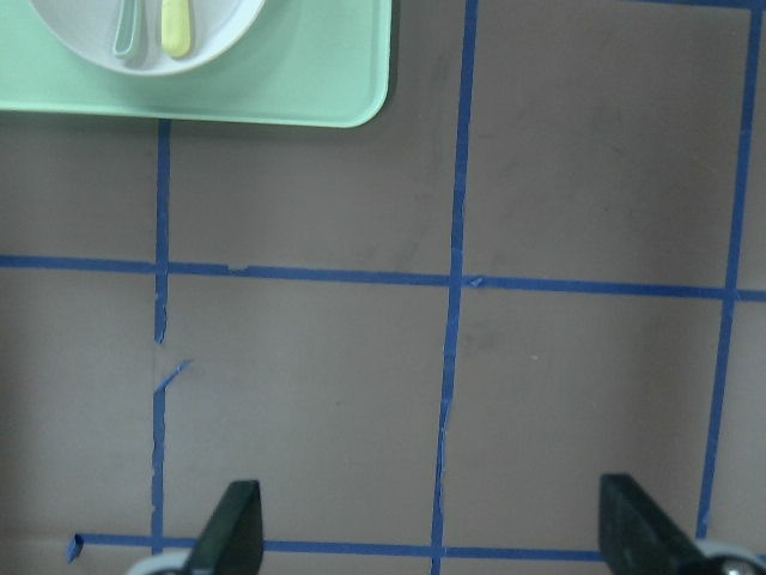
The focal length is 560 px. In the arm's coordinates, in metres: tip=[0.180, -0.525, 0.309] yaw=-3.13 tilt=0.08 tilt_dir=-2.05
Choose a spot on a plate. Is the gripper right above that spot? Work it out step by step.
Plate: at (222, 23)
Where the gripper would land: (390, 345)
Gap right in the image ≈ -0.126 m
Gap up in the image ≈ 0.260 m
Image right, in the arm's axes = (cos(yaw), sin(yaw)) = (cos(-3.13), sin(-3.13)) = (-1.000, -0.012)
Image up, in the arm's axes = (-sin(yaw), cos(yaw)) = (0.012, -1.000)
Move = gap right × image right + gap up × image up = -0.126 × (-1.000, -0.012) + 0.260 × (0.012, -1.000) = (0.129, -0.258) m
New position = tip + move = (0.180, -0.525) + (0.129, -0.258) = (0.309, -0.783) m
Length of the move = √(0.129² + (-0.258)²) = 0.288 m
Lined up (within 0.02 m)? 0.288 ≥ 0.02, so no
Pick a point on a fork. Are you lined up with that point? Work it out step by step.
Fork: at (176, 30)
Where the gripper would land: (390, 345)
Gap right in the image ≈ -0.159 m
Gap up in the image ≈ 0.253 m
Image right, in the arm's axes = (cos(yaw), sin(yaw)) = (cos(-3.13), sin(-3.13)) = (-1.000, -0.012)
Image up, in the arm's axes = (-sin(yaw), cos(yaw)) = (0.012, -1.000)
Move = gap right × image right + gap up × image up = -0.159 × (-1.000, -0.012) + 0.253 × (0.012, -1.000) = (0.162, -0.251) m
New position = tip + move = (0.180, -0.525) + (0.162, -0.251) = (0.342, -0.776) m
Length of the move = √(0.162² + (-0.251)²) = 0.299 m
Lined up (within 0.02 m)? 0.299 ≥ 0.02, so no
